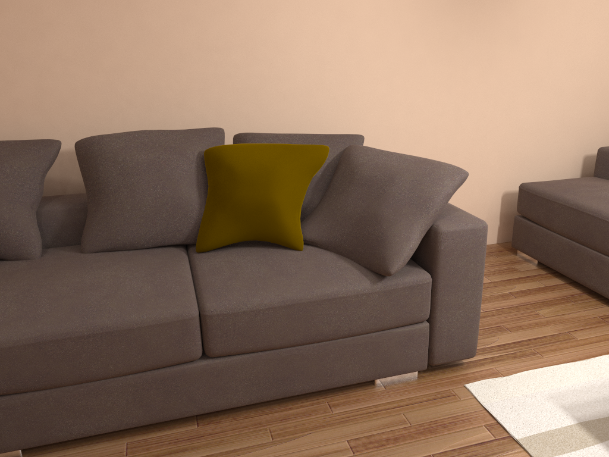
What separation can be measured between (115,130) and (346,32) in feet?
5.10

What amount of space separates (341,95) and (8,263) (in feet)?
7.12

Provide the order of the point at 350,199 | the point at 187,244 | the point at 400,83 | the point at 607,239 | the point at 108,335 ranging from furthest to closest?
the point at 400,83 → the point at 607,239 → the point at 187,244 → the point at 350,199 → the point at 108,335

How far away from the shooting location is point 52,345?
1.94 m

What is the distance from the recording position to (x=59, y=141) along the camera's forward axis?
279cm

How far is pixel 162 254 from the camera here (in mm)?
2599

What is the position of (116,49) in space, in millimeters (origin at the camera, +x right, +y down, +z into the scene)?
(-1073, -1022, 3017)

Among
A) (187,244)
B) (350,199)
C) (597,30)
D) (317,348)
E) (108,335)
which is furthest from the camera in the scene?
(597,30)

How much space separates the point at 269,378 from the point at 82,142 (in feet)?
5.03

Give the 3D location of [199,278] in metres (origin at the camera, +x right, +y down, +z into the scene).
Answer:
(-0.46, 0.22, 2.33)

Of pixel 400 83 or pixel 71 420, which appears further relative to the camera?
pixel 400 83

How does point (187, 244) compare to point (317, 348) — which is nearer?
point (317, 348)

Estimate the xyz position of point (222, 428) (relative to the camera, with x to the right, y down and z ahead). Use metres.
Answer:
(-0.34, 0.84, 2.22)

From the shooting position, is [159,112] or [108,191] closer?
[108,191]

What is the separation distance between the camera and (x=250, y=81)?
3273 mm

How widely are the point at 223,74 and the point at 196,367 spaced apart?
6.06ft

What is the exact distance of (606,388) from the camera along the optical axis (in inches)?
94.1

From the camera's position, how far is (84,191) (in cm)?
321

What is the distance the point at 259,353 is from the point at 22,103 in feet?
6.60

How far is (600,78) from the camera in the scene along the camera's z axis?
3963 mm

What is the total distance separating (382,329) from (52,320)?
1.34 m

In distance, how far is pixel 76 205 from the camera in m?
2.79

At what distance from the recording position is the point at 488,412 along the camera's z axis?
7.43 feet
